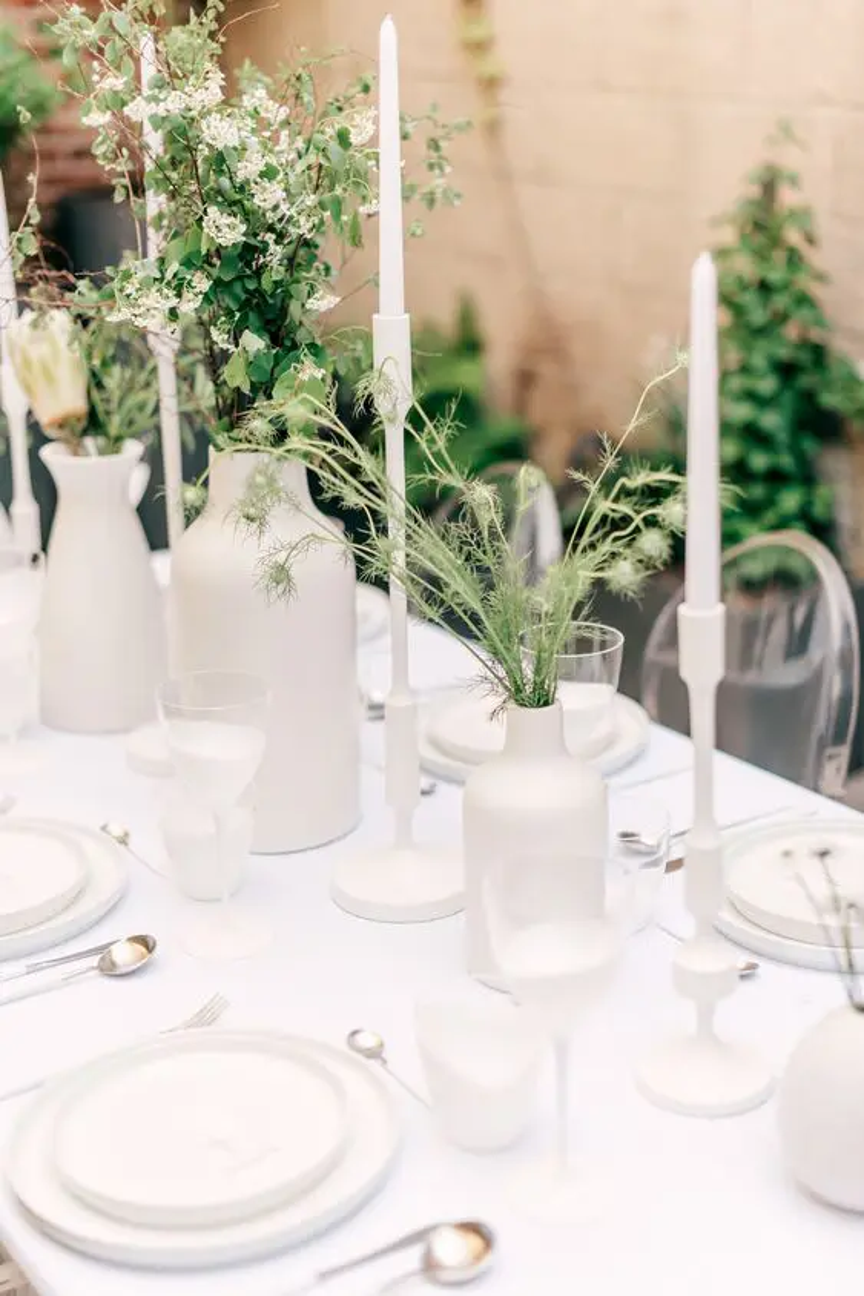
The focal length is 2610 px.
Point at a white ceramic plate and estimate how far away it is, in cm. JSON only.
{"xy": [230, 1236], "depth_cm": 165.6}
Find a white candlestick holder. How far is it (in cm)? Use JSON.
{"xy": [402, 859], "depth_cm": 213.0}
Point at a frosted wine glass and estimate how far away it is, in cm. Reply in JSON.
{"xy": [557, 1003], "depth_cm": 166.6}
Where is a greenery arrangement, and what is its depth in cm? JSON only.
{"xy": [468, 538], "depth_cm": 193.2}
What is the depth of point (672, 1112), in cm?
179.4
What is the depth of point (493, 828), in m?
1.891
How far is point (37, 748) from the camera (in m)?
2.470
